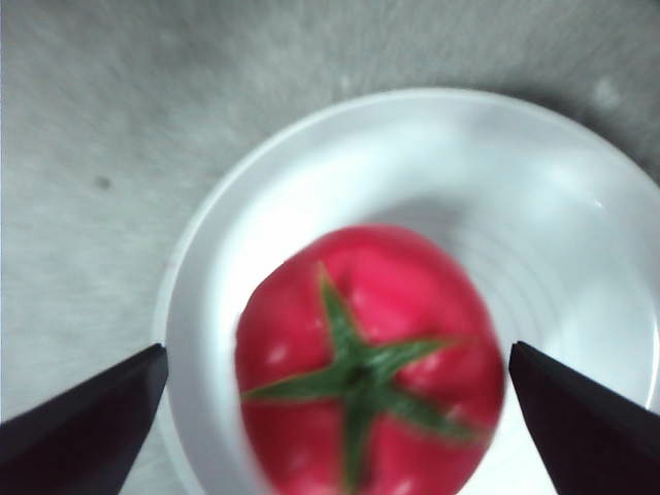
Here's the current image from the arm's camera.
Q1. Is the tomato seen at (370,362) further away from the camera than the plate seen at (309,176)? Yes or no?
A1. no

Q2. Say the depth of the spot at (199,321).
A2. Maybe 17.2 cm.

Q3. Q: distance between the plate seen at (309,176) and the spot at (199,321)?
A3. Close to 6.7 cm.

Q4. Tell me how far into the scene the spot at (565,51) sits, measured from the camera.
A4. Its depth is about 15.9 cm.

